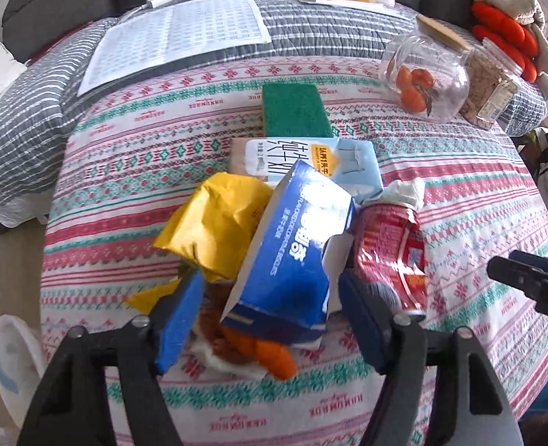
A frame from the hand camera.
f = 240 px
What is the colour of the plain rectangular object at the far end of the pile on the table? Green.
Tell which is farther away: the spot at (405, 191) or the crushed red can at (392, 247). the spot at (405, 191)
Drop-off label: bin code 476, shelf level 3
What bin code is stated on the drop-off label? Bin code 476.
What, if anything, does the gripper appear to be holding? The gripper does not appear to be holding anything.
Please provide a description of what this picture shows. Black gripper fingers extend towards a pile of assorted packaging and other items on a table covered with a patterned cloth, with jars and striped seating in the background.
